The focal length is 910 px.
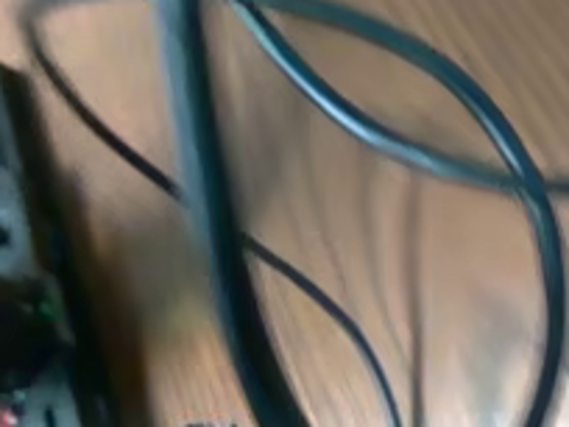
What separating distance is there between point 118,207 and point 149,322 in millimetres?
74

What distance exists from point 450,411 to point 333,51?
0.184m

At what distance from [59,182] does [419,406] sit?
278 millimetres

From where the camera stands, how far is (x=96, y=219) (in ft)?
1.652

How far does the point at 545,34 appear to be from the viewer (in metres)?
0.350

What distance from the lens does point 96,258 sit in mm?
492

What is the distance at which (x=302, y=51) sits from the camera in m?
0.442

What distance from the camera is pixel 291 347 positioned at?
1.262ft

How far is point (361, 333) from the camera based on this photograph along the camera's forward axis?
361 millimetres

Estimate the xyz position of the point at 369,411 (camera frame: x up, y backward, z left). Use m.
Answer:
(-0.075, -0.347, -0.033)

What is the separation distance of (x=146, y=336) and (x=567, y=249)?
21.3 centimetres

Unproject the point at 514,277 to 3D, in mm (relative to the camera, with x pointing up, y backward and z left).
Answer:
(-24, -323, -83)

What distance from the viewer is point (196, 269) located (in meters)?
0.439

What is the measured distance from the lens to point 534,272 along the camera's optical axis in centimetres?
31.7

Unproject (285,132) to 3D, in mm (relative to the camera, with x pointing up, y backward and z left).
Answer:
(38, -431, -2)

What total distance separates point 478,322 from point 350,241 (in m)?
0.075

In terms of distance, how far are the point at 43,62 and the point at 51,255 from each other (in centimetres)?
16.1

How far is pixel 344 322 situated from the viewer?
36.9 centimetres
